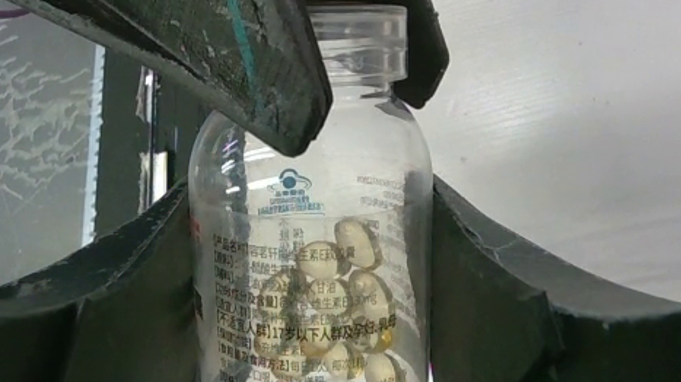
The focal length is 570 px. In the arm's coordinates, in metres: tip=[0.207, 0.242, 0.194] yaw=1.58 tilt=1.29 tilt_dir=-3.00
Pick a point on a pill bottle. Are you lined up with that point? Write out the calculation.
Pill bottle: at (314, 239)
Where the gripper would land if lowered vertically: (315, 181)
Gap right in the picture ≈ 0.020 m
Gap up in the picture ≈ -0.022 m
Picture right, in the arm's axes = (cos(yaw), sin(yaw)) = (cos(1.58), sin(1.58)) = (-0.009, 1.000)
Picture up, in the arm's axes = (-sin(yaw), cos(yaw)) = (-1.000, -0.009)
Move = gap right × picture right + gap up × picture up = 0.020 × (-0.009, 1.000) + (-0.022) × (-1.000, -0.009) = (0.022, 0.020) m
New position = tip + move = (0.207, 0.242) + (0.022, 0.020) = (0.229, 0.262) m
Length of the move = √(0.022² + 0.020²) = 0.030 m
Lined up (within 0.02 m)? 0.030 ≥ 0.02, so no
